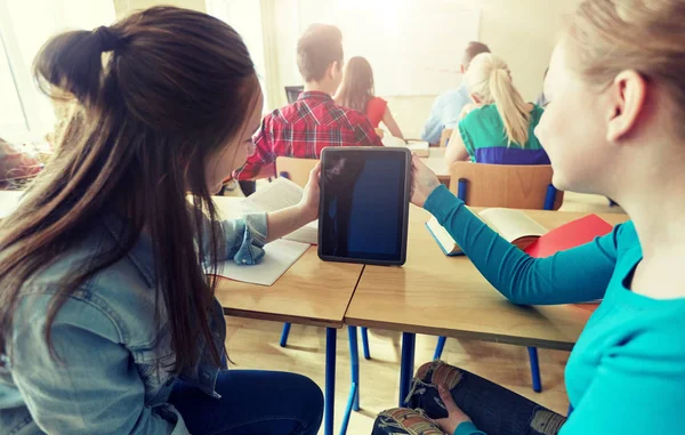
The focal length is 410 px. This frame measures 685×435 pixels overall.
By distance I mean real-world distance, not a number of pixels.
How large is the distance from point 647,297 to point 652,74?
0.26 meters

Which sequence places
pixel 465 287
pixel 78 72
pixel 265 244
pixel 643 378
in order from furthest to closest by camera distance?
pixel 265 244 → pixel 465 287 → pixel 78 72 → pixel 643 378

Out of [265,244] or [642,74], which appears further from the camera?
[265,244]

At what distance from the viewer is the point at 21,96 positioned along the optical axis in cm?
252

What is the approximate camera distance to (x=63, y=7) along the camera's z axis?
8.61 feet

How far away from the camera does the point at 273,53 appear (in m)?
5.10

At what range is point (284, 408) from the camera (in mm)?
887

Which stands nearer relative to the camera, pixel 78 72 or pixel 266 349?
pixel 78 72

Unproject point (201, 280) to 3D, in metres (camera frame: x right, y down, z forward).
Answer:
(-0.22, 0.10, 0.65)

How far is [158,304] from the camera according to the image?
59cm

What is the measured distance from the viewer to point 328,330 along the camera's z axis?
1.00m

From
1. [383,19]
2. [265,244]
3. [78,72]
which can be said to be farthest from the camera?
[383,19]

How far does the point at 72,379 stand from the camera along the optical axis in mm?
518

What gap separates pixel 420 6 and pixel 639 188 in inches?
194

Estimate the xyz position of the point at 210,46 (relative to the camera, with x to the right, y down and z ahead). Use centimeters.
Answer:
(-18, -23, 56)

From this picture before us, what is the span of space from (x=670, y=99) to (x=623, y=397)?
313mm

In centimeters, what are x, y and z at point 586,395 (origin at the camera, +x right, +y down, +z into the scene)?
(28, 20, 47)

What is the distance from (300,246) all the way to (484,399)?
54cm

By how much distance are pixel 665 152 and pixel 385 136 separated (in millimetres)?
2368

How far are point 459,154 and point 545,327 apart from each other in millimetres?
1381

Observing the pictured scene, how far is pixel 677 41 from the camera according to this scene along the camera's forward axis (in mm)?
419

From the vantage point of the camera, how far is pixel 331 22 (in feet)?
16.5

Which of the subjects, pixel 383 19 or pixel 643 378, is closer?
pixel 643 378
